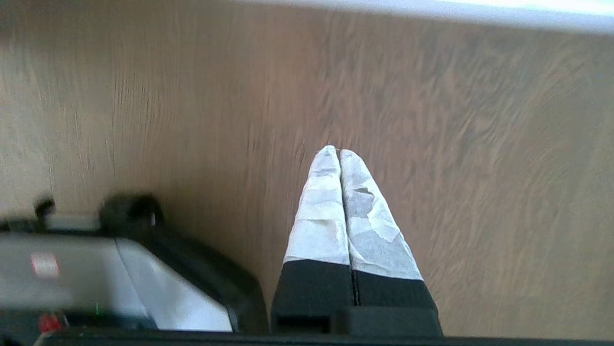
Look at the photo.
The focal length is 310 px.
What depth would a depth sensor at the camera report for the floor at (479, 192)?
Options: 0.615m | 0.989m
0.615m
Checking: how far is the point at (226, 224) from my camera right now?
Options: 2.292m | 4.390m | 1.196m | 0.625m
0.625m
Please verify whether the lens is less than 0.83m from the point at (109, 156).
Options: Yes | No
Yes
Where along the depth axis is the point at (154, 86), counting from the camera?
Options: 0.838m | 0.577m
0.577m
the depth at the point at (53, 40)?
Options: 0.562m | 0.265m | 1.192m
0.562m
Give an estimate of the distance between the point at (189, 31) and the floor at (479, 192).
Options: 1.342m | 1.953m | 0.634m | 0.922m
0.634m
